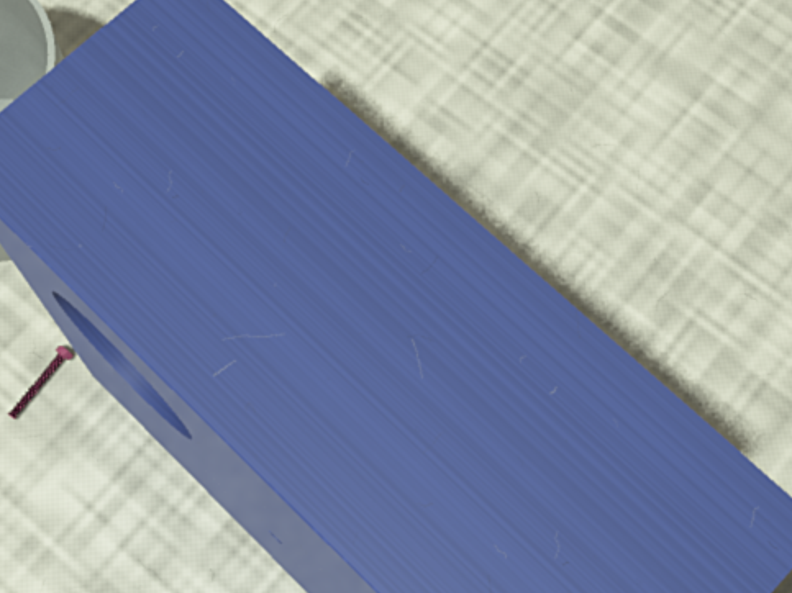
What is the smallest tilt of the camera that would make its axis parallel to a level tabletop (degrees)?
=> 69
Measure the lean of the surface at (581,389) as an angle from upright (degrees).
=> 90
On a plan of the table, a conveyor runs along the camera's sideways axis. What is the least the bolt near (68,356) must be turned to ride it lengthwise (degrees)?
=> 55
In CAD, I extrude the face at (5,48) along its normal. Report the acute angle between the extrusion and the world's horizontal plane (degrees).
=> 4
